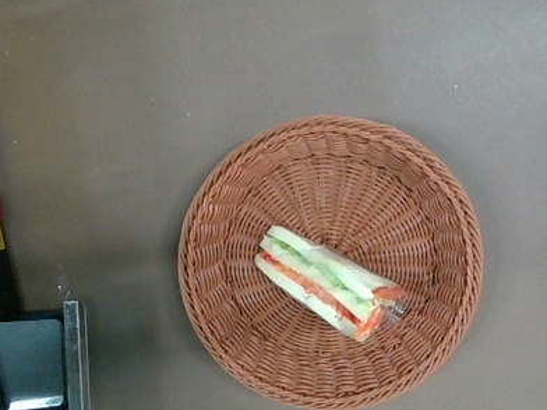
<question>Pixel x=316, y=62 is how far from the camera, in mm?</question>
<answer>546 millimetres</answer>
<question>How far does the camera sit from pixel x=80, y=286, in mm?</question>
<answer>602 millimetres</answer>
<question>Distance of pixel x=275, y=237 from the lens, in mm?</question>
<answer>531 millimetres</answer>
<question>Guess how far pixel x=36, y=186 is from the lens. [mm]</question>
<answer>591 millimetres</answer>
